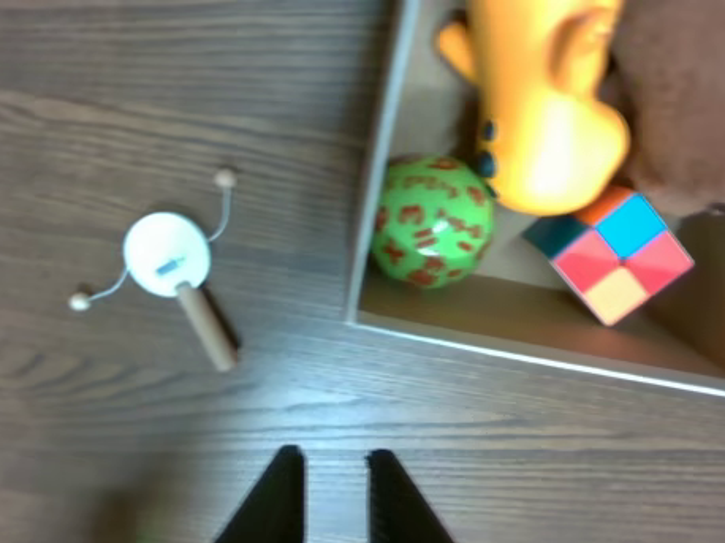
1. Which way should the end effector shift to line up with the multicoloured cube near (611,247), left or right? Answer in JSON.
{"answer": "right"}
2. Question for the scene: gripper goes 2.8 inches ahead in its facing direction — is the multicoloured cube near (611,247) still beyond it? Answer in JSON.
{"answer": true}
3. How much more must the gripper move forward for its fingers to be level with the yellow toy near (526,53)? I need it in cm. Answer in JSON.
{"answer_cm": 15}
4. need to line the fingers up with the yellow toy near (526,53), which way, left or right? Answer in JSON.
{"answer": "right"}
